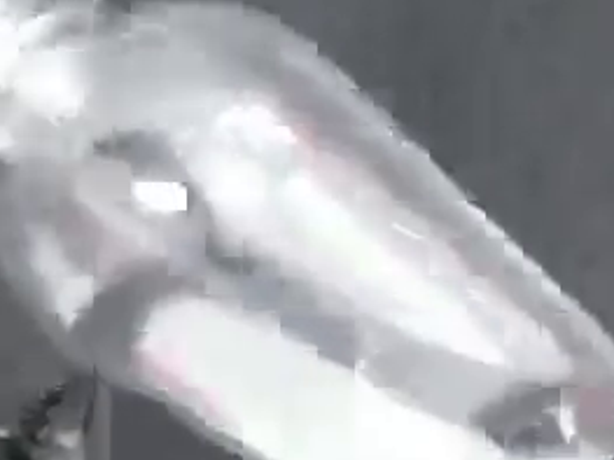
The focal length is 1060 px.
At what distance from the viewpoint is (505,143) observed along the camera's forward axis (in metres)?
0.159

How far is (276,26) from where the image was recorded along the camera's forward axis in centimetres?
13.7

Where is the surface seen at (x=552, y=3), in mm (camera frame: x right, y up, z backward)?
(32, 30, -147)

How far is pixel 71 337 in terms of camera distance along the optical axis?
0.518ft

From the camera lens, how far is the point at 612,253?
177mm

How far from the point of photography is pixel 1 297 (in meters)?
0.150

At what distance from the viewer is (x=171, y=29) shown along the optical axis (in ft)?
0.437

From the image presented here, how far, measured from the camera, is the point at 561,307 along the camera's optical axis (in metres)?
0.179

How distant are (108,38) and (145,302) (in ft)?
0.140

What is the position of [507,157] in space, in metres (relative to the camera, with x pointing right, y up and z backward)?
(0.029, 0.011, -0.160)

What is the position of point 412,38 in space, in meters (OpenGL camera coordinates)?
(0.014, 0.025, -0.144)

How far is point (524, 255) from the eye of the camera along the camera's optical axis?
172 mm

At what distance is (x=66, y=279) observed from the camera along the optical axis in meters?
0.151
